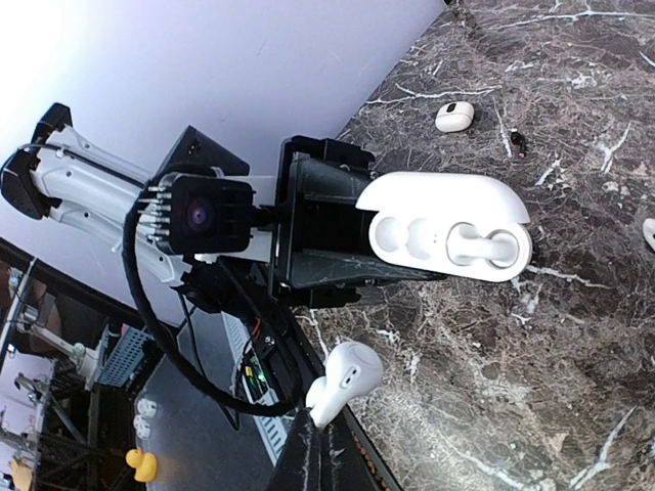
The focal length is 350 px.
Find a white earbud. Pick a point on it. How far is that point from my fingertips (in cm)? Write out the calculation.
Where the fingertips would meet: at (319, 424), depth: about 9.4 cm
White earbud: at (353, 367), depth: about 8.6 cm
Ahead = object depth - fingertip depth = 8.6 - 9.4 = -0.8 cm
Right of the fingertips: about 0.9 cm
Down from the fingertips: about -2.1 cm
Distance = sqrt(ahead^2 + right^2 + down^2) = sqrt((-0.8)^2 + 0.9^2 + (-2.1)^2) = 2.4 cm
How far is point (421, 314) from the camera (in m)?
0.336
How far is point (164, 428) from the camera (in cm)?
58.0
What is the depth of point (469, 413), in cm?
25.0
